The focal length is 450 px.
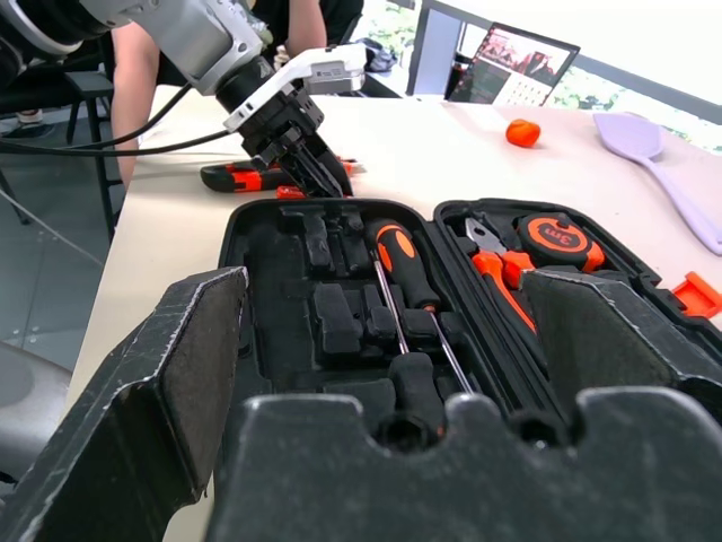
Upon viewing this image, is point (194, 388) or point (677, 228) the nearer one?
point (194, 388)

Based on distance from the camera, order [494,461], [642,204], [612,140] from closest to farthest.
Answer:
[494,461] → [642,204] → [612,140]

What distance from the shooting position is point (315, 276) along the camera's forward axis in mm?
286

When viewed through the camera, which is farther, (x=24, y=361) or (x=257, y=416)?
(x=24, y=361)

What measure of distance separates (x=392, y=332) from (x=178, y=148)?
300 millimetres

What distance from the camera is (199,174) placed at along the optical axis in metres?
0.400

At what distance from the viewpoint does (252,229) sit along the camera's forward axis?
0.316 m

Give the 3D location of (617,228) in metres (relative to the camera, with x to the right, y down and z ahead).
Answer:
(0.240, -0.036, 0.402)

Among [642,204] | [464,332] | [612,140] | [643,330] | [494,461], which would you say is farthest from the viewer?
[612,140]

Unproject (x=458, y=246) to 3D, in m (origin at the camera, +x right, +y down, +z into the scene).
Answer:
(0.071, -0.015, 0.304)

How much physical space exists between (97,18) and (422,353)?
295 mm

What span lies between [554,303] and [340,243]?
231 millimetres

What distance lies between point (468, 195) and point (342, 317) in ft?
0.741

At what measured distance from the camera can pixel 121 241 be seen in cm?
31.5

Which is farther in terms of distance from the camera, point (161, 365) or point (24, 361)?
point (24, 361)

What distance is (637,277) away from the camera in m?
0.306

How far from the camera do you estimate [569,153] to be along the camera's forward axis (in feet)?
1.827

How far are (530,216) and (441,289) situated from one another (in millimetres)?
130

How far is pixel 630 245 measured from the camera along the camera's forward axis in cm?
38.0

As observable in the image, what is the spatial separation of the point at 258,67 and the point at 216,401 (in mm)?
297

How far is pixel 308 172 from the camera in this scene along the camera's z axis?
350 millimetres

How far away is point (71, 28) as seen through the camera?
11.52 inches

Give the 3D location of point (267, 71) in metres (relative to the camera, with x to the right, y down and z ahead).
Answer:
(-0.063, -0.143, 0.323)
